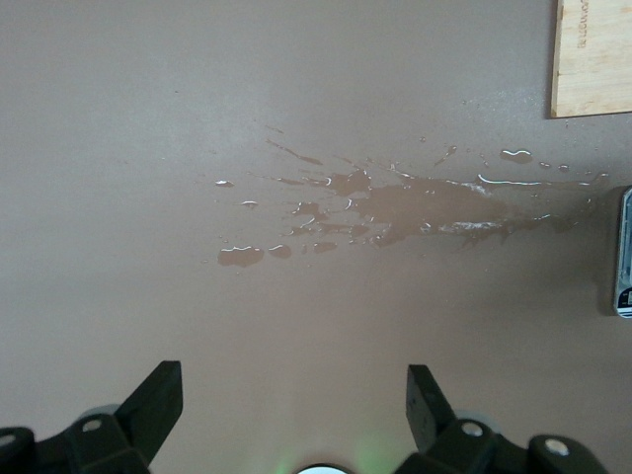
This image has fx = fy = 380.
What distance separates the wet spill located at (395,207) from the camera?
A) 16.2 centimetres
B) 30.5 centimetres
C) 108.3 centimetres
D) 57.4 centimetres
D) 57.4 centimetres

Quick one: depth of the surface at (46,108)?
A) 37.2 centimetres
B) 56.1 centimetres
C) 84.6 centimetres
B) 56.1 centimetres

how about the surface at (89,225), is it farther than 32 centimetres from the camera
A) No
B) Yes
B) Yes

